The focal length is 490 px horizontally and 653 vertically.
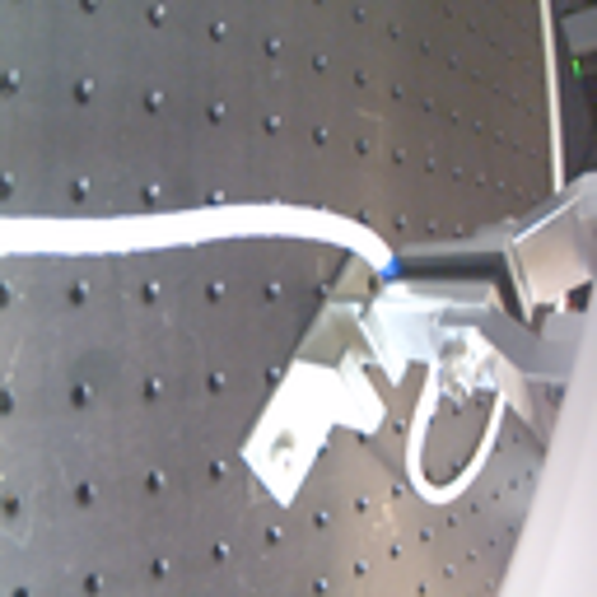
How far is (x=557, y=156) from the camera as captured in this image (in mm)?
359

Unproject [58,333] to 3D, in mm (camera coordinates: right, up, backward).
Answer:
(-75, -9, -144)

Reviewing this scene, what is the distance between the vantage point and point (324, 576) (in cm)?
20.9

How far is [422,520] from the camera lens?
0.25m

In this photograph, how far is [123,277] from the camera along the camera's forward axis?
157 millimetres

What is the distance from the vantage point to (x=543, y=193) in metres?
0.34

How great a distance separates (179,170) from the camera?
0.17 m

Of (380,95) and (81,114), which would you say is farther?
(380,95)

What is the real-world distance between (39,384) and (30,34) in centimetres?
8.5

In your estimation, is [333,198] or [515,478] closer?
[333,198]

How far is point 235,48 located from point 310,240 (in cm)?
6.6

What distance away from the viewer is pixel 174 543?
0.17 metres

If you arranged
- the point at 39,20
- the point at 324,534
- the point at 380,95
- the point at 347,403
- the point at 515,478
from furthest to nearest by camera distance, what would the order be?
the point at 515,478
the point at 380,95
the point at 324,534
the point at 347,403
the point at 39,20

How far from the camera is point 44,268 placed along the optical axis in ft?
0.46

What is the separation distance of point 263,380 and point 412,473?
0.319 ft

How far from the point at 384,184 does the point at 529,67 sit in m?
0.19

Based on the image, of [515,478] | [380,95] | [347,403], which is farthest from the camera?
[515,478]

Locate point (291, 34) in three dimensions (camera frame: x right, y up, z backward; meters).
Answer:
(-0.001, 0.084, -0.197)

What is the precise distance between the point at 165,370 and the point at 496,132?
240 mm

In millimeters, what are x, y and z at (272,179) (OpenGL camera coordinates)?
(-8, 35, -192)

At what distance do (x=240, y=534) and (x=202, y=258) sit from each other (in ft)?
0.27

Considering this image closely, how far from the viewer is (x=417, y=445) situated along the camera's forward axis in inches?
9.48

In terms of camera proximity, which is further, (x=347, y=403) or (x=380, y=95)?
(x=380, y=95)
